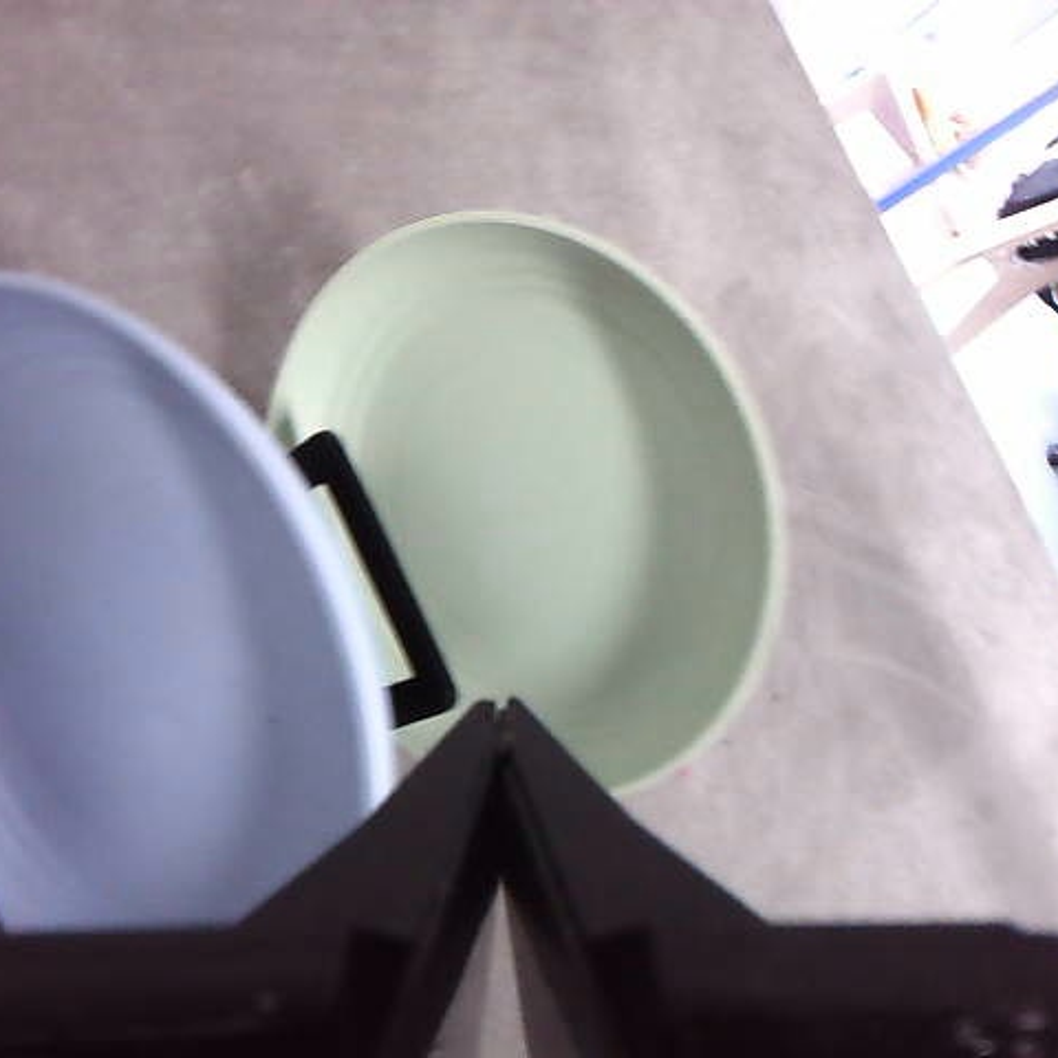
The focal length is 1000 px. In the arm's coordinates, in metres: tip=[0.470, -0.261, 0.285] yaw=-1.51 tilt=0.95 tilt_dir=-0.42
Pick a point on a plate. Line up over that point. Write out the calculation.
Plate: pixel (541, 417)
Where the gripper would land: (112, 905)
Error right in the picture ≈ 0.101 m
Error up in the picture ≈ 0.154 m
Picture right, in the arm's axes = (cos(yaw), sin(yaw)) = (cos(-1.51), sin(-1.51)) = (0.061, -0.998)
Picture up, in the arm's axes = (-sin(yaw), cos(yaw)) = (0.998, 0.061)
Move = error right × picture right + error up × picture up = 0.101 × (0.061, -0.998) + 0.154 × (0.998, 0.061) = (0.160, -0.091) m
New position = tip + move = (0.470, -0.261) + (0.160, -0.091) = (0.630, -0.352) m
Distance to move = √(0.160² + (-0.091)²) = 0.184 m
Lined up before the move (within 0.02 m)? 0.184 ≥ 0.02, so no
